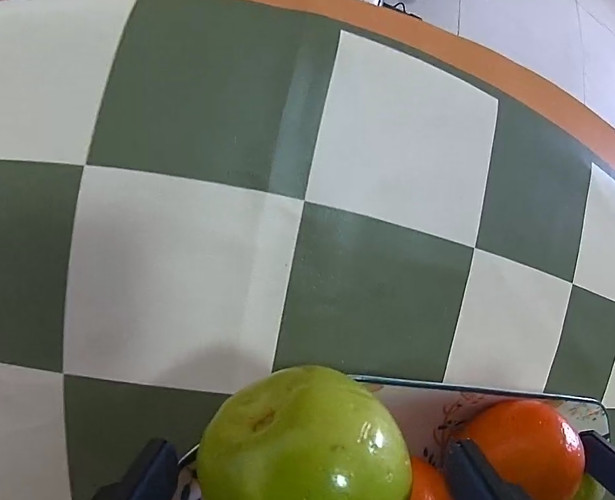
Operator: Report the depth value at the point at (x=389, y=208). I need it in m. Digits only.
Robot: 0.157
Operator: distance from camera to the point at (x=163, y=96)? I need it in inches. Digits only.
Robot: 5.1
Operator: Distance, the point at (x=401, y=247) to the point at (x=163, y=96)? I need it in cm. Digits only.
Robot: 10.7
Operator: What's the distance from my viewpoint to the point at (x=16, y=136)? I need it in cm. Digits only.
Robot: 11.5
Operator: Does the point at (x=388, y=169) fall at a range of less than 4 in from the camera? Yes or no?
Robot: no
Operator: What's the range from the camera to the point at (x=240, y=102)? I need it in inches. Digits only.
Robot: 5.4
